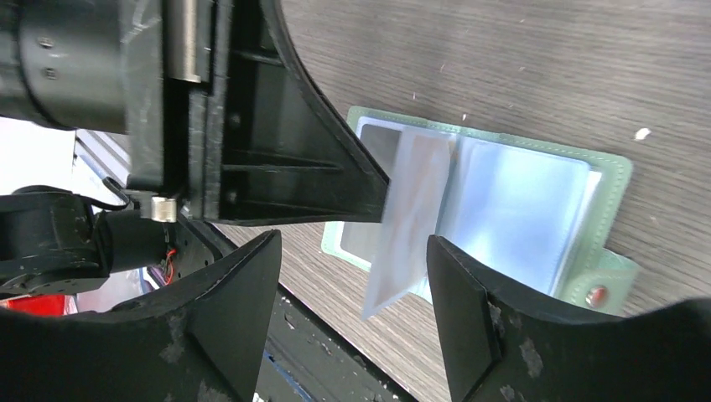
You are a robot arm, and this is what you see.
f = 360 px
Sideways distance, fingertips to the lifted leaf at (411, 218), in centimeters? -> Right: 2.9 cm.
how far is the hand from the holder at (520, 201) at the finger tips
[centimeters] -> Around 9.0 cm.
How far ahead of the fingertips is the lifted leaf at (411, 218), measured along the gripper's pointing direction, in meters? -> Around 0.025 m.
